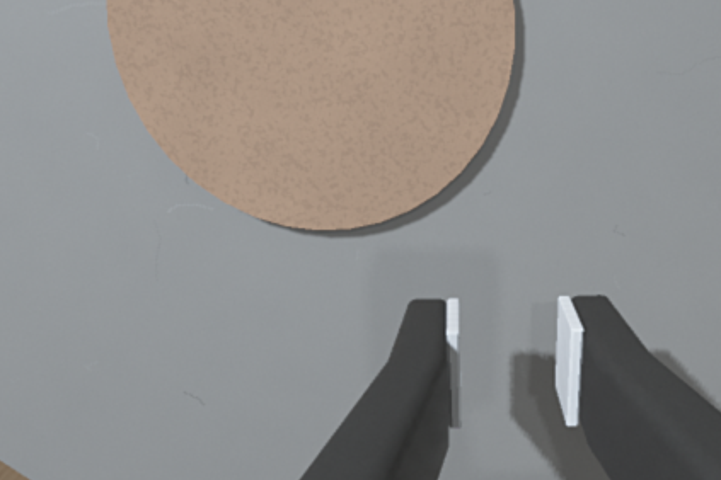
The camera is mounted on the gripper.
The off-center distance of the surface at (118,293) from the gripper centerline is ten centimetres left.
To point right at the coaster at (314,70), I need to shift four centimetres left and six centimetres up.
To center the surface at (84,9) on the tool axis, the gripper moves ten centimetres left and seven centimetres up.
